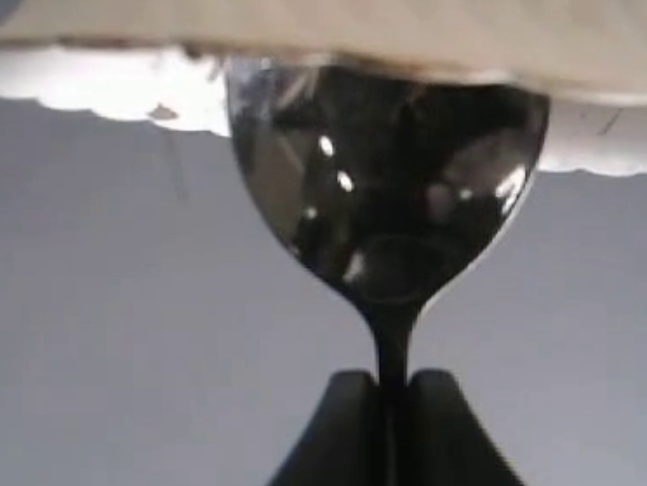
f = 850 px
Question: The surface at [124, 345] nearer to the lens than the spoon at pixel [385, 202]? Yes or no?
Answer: no

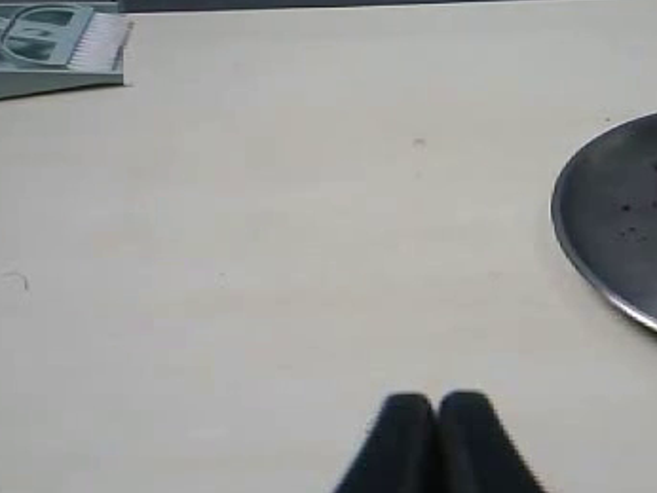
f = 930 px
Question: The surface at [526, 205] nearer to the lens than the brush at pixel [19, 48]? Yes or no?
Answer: yes

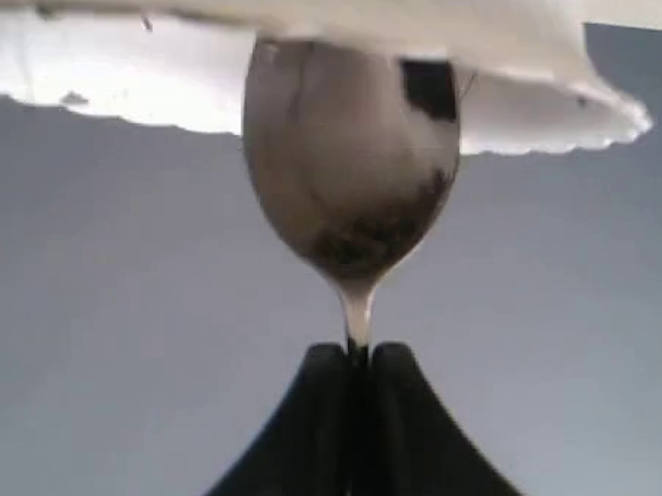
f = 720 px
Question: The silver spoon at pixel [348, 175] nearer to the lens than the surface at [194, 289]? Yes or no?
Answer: yes

